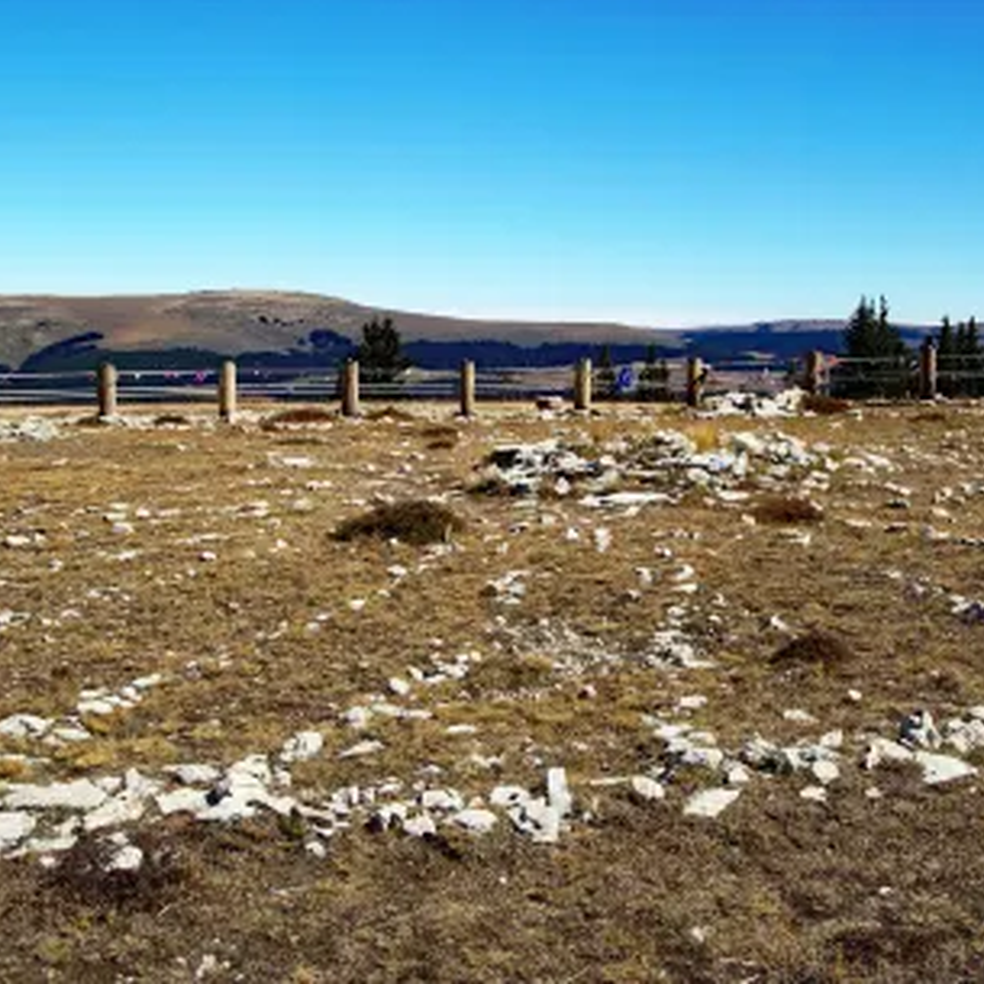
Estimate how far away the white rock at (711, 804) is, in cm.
752.0
